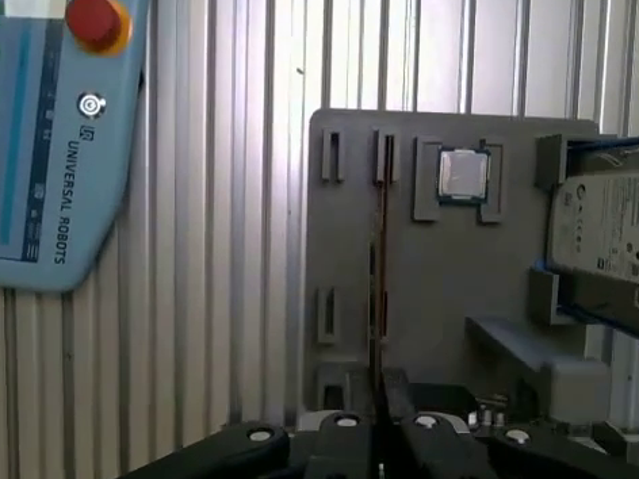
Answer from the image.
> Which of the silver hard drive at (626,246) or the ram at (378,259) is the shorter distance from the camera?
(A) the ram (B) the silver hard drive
(B)
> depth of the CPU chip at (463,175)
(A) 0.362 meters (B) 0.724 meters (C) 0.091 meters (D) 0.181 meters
(A)
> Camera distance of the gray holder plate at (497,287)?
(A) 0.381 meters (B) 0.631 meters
(A)
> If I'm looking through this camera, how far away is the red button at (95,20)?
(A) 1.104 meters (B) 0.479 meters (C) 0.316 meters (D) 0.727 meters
(C)
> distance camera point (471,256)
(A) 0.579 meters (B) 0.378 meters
(B)
